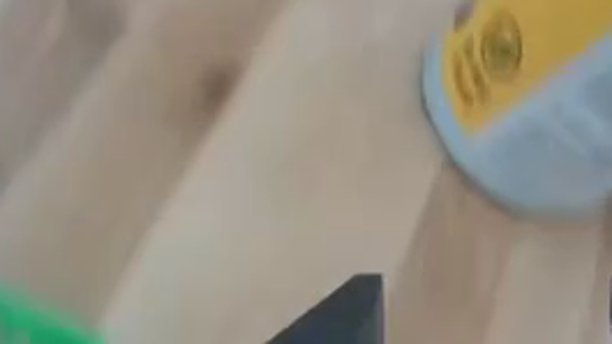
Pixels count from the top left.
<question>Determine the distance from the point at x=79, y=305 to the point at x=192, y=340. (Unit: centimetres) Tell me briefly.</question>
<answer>My estimate is 3.6 cm.</answer>
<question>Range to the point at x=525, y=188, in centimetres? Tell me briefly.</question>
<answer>That's 30.4 cm.</answer>
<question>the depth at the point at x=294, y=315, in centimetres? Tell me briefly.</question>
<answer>The point at x=294, y=315 sits about 26.8 cm away.</answer>
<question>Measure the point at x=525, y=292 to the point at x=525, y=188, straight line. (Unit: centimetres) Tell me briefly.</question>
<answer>They're about 4.4 cm apart.</answer>
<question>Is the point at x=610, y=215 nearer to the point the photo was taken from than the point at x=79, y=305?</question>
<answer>Nope.</answer>
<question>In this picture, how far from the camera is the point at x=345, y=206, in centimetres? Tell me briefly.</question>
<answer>Approximately 29.2 cm.</answer>
